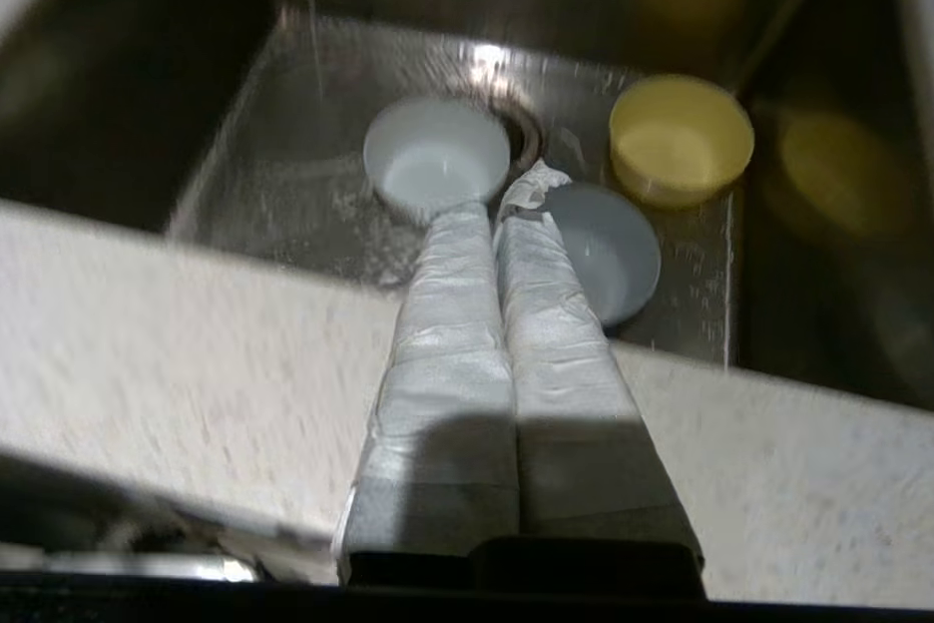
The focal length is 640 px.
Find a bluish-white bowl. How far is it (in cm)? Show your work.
Pixel: (610, 250)
Edges: (577, 182), (643, 308)
Apparent size = sqrt((643 - 577)**2 + (308 - 182)**2) = 142 px
Physical size ~ 11.9 cm
Depth = focal length * physical size / apparent size = 640 * 11.9 / 142 = 53.6 cm
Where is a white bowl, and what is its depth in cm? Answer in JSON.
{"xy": [435, 153], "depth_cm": 56.9}
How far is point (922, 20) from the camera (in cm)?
36.3
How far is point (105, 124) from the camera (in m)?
0.451
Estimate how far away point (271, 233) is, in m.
0.538
